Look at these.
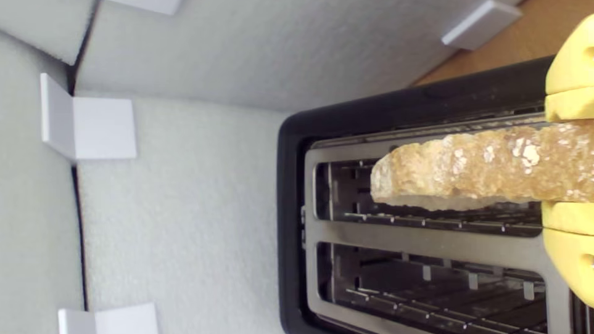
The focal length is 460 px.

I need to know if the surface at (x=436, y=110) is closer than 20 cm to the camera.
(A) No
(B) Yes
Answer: A
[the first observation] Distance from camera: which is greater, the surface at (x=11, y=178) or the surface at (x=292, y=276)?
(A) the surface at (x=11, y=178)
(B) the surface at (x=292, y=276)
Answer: B
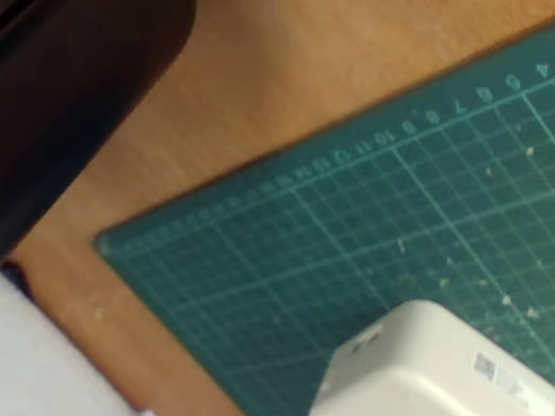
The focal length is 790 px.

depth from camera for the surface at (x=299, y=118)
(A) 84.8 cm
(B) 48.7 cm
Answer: B
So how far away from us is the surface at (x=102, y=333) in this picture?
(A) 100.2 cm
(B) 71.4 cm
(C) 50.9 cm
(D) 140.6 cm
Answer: B
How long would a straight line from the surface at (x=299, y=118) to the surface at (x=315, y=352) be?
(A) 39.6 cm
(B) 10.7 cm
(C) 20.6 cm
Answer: C
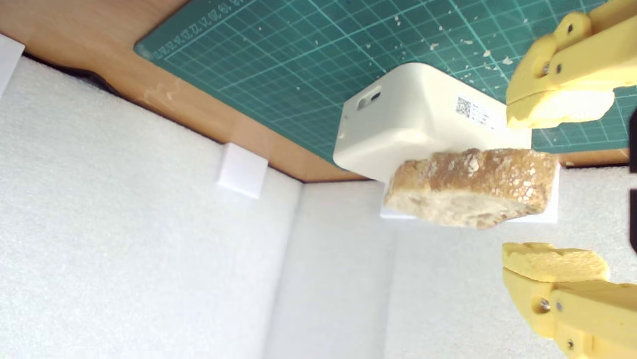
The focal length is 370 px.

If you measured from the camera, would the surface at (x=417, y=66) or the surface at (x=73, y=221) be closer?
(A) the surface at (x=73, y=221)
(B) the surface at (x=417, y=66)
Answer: B
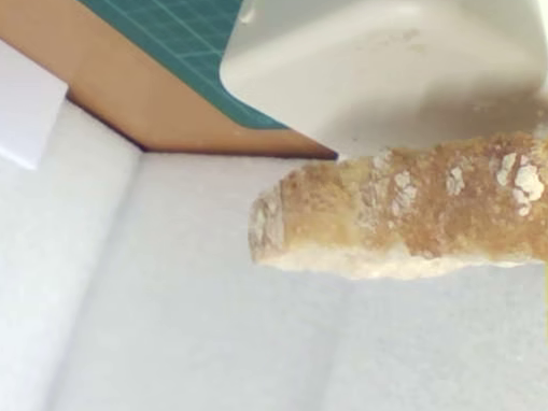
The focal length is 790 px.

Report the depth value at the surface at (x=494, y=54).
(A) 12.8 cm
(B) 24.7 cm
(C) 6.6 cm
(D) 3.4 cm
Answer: B
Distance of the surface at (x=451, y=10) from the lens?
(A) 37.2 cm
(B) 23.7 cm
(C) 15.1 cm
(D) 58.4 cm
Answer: B
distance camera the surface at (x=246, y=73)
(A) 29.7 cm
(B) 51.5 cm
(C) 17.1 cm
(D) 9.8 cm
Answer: A
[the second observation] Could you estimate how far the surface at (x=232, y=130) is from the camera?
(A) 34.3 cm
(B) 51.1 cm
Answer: B
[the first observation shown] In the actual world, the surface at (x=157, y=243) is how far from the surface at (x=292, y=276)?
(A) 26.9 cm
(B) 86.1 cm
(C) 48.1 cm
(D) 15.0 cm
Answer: D
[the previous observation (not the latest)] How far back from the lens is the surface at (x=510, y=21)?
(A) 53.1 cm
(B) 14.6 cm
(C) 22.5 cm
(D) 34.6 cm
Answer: C
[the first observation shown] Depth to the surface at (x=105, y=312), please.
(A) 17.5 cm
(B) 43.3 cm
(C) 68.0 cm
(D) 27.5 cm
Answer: B
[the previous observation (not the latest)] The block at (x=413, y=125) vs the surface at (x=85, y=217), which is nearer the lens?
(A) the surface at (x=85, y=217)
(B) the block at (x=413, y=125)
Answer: B
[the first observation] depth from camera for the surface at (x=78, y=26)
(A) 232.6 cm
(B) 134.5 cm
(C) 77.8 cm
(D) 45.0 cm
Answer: D
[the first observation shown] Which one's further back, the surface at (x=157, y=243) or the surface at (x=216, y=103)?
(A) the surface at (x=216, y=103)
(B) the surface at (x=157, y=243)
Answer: A
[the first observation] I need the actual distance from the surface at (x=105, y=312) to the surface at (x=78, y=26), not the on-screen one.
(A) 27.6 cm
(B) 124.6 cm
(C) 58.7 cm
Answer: A
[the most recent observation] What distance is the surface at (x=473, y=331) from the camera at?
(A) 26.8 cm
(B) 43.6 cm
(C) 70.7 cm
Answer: B
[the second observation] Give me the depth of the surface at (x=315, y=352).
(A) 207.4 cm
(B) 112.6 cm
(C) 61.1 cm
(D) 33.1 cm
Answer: C
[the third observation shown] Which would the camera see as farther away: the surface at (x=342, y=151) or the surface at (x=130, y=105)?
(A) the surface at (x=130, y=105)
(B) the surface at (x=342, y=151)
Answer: A
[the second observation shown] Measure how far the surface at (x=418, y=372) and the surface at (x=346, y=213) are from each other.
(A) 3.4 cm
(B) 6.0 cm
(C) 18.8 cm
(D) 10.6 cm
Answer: D
